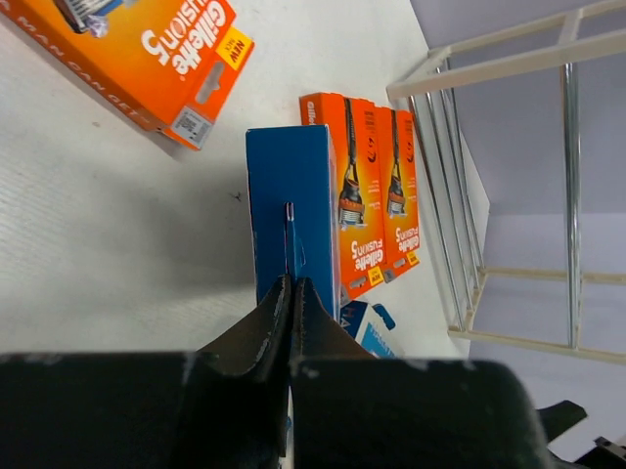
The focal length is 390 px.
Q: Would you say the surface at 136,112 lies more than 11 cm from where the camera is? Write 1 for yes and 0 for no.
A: 1
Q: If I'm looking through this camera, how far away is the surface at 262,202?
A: approximately 15.5 cm
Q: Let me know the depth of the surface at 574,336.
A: approximately 57.3 cm
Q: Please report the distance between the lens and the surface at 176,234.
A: approximately 24.8 cm
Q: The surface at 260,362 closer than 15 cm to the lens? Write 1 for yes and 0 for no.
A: 1
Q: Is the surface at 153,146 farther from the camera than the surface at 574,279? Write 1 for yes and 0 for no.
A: 0
